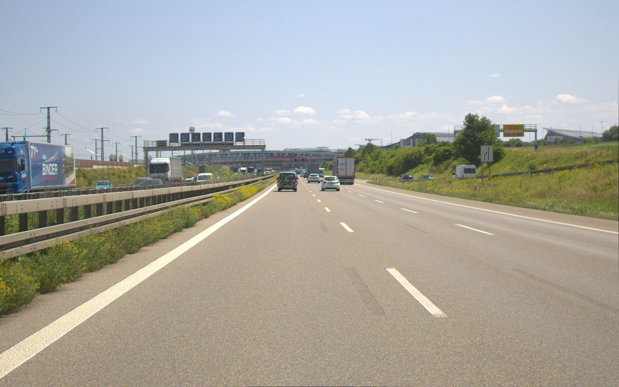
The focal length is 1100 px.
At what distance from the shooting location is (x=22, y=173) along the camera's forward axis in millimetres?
63444

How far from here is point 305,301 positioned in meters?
13.4

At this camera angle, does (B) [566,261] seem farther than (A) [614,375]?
Yes

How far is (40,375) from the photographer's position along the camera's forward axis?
8.37 meters

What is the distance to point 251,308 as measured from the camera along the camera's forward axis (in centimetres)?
1262

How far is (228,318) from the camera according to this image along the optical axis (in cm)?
1179

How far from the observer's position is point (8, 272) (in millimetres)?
11895

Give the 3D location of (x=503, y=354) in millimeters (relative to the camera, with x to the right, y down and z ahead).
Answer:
(1676, 1403, 9461)

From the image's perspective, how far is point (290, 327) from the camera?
436 inches

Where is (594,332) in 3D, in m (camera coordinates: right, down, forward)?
(2.83, 1.39, 10.87)

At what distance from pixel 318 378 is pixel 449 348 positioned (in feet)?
6.39

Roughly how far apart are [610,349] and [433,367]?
199cm

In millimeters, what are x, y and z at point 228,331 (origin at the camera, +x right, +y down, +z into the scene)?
(-778, 1378, 10837)

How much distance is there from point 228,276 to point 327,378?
8.35 meters

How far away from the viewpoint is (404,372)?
8.53 m

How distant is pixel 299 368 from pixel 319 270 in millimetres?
8812

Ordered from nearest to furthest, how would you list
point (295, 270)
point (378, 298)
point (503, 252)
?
point (378, 298)
point (295, 270)
point (503, 252)

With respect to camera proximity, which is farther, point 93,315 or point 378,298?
point 378,298

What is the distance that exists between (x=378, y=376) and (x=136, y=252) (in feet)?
41.3

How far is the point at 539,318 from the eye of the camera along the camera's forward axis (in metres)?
11.9

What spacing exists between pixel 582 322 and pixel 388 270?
628cm

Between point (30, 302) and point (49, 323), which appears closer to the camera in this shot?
point (49, 323)

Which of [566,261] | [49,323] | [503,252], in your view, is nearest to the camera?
[49,323]
